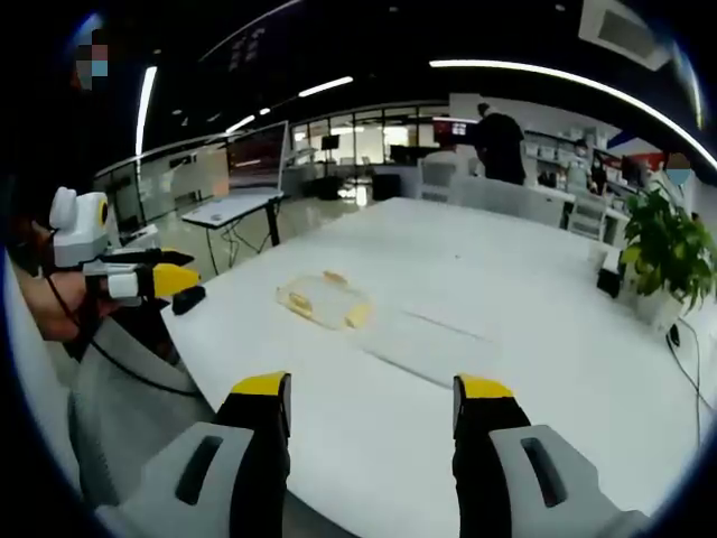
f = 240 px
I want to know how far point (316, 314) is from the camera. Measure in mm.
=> Looks like 408mm.
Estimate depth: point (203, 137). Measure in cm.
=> Somewhere near 406cm.
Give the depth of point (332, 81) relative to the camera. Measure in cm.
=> I'd say 379cm.
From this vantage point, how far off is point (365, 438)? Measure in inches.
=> Point (365, 438) sits about 8in away.
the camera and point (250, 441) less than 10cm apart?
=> yes
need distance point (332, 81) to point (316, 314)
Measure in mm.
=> Around 5367mm, point to point.
